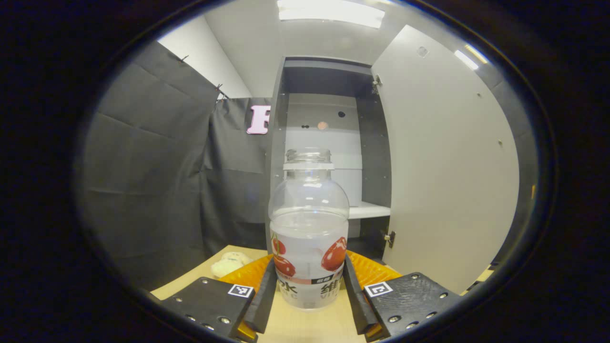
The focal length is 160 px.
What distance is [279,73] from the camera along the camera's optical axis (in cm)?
42.9

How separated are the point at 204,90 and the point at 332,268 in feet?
5.39

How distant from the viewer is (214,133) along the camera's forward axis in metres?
1.11

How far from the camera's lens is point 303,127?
732mm

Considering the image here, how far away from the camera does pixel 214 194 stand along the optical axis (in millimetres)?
968

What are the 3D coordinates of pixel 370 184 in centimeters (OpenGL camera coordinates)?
(28.0, -5.0, -60.3)

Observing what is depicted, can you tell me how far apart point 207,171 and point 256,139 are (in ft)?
1.64

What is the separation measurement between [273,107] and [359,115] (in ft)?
1.69

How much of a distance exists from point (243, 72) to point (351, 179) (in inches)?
125.11

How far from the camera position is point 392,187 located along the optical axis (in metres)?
0.41

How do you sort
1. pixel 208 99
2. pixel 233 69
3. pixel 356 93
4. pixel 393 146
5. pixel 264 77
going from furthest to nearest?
1. pixel 264 77
2. pixel 233 69
3. pixel 208 99
4. pixel 356 93
5. pixel 393 146

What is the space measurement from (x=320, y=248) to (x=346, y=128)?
2.487 feet

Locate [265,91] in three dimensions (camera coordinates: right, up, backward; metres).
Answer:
(-0.916, 2.191, -3.020)

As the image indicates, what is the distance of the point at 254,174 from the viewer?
1.06 meters

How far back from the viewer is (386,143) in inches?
18.33

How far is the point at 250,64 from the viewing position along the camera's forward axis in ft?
6.67

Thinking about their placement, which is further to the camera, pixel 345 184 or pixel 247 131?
pixel 247 131

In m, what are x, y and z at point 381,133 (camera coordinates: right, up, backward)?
(0.286, 0.170, -0.493)

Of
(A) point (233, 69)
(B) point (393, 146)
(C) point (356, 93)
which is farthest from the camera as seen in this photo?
(A) point (233, 69)

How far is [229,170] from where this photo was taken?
103.3 centimetres

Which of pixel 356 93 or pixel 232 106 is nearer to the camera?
pixel 356 93

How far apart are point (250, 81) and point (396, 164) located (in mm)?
3450

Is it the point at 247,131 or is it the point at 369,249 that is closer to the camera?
the point at 369,249
